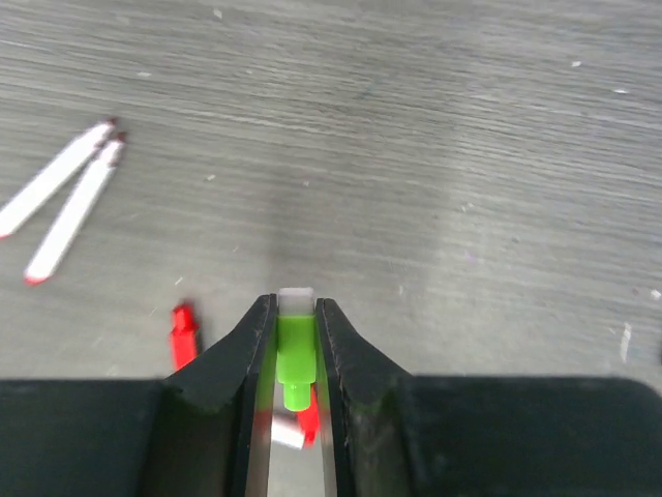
- Along the viewing direction, how far away is the spot at pixel (x=331, y=200)? [mm] No need to be exact.
= 204
- Along the viewing direction, how far away is the spot at pixel (x=573, y=327)? [mm] No need to be exact.
= 213
- Along the viewing direction, how far away is the spot at pixel (x=212, y=139)? [mm] No need to be exact.
= 201
- Along the viewing direction, how far away is the spot at pixel (x=374, y=242)? [mm] No need to be exact.
= 208
